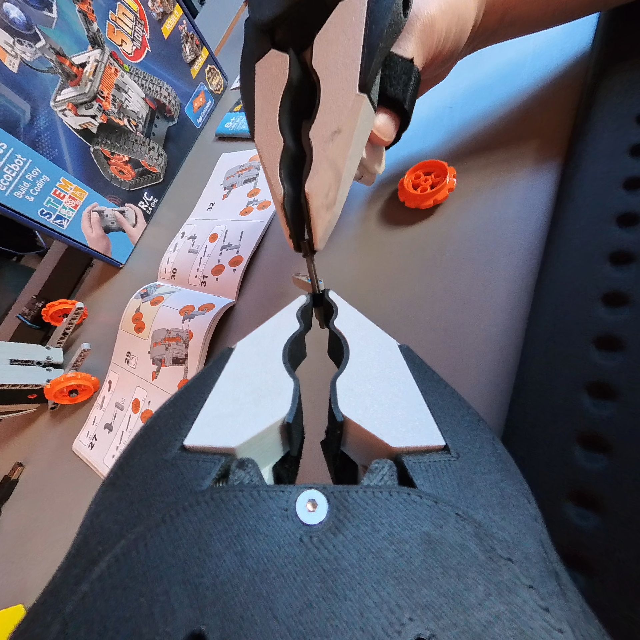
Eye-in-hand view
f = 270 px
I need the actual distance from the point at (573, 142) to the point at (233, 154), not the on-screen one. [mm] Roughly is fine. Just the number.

324

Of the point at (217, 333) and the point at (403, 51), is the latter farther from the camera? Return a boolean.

False

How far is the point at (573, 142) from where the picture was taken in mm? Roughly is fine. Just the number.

162

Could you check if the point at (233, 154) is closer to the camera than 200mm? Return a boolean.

False

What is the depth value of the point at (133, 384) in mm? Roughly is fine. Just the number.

257

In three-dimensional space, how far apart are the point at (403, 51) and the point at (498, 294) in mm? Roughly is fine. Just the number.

136

